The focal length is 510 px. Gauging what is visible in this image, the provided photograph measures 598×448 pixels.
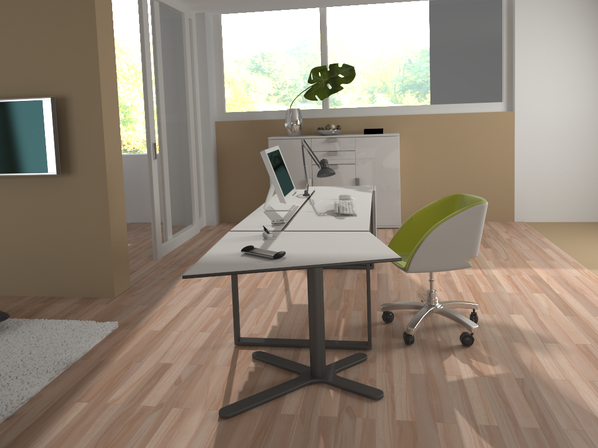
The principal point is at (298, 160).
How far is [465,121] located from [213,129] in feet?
10.0

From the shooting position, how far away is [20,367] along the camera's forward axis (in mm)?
2783

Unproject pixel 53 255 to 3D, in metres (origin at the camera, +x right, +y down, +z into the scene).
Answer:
(-1.90, 0.74, 3.98)

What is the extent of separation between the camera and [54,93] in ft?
12.6

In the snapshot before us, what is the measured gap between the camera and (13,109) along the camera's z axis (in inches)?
149

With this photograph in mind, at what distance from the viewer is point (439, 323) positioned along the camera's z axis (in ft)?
10.7

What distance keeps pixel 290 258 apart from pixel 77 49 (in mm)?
2503

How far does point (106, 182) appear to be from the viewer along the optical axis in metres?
3.86

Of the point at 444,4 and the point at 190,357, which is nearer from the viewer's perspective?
the point at 190,357

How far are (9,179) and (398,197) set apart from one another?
3.90m

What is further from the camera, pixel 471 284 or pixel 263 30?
pixel 263 30

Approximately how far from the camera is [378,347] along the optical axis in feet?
9.68

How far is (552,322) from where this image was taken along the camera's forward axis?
10.5 ft

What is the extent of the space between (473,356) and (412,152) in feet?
11.8

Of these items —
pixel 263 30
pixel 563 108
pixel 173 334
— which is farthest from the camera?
pixel 263 30

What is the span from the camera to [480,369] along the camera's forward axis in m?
2.66

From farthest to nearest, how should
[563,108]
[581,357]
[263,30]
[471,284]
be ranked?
[263,30] → [563,108] → [471,284] → [581,357]

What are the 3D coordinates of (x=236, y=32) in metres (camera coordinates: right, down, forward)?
(-0.79, -1.61, 6.49)

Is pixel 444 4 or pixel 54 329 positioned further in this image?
pixel 444 4

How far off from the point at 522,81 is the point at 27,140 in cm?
511

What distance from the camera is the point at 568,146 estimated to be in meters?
5.91

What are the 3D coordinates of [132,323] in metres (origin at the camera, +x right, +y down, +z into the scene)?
(-1.11, 1.09, 3.42)

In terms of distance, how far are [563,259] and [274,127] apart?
350cm
